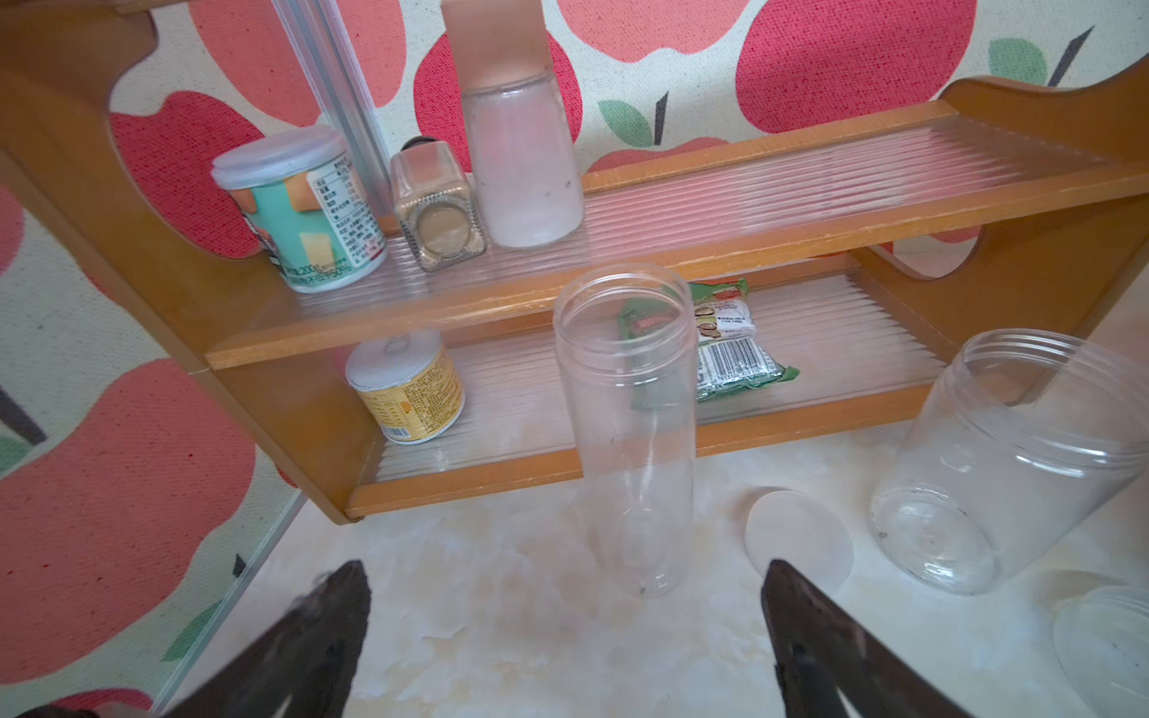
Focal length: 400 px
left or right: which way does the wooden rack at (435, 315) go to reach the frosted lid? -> right
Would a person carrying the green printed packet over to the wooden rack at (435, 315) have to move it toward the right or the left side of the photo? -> left
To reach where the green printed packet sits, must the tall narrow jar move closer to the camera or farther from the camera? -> farther
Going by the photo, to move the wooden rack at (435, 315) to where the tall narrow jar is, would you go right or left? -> right
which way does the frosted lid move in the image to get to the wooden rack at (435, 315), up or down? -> up
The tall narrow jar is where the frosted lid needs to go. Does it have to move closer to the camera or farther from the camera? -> closer
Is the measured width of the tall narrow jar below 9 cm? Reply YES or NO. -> YES
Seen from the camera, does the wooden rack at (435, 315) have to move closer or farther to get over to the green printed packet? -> farther
